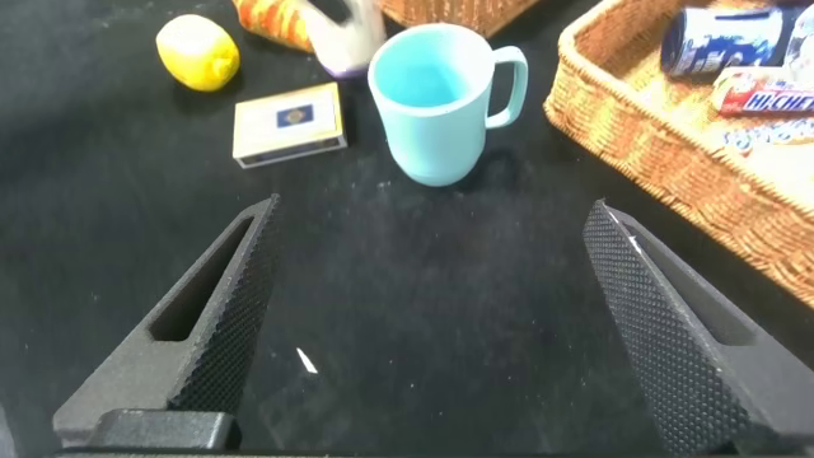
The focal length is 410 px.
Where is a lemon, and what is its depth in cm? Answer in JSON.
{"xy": [197, 51], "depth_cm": 37.6}
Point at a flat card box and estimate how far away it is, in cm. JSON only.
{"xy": [289, 124], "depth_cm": 36.2}
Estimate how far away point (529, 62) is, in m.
0.38
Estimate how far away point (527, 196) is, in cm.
32.0
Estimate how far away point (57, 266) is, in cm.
34.5
